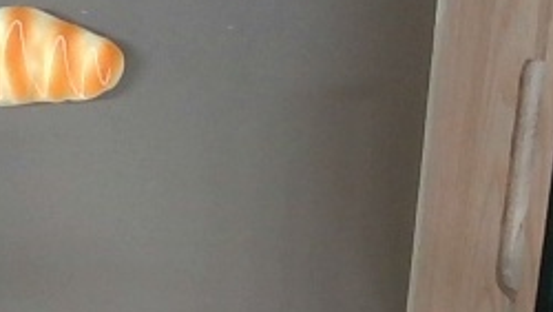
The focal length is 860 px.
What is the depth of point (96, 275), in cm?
60.2
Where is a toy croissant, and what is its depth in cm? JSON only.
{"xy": [14, 58], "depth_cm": 53.7}
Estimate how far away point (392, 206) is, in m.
0.596
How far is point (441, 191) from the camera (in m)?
0.549
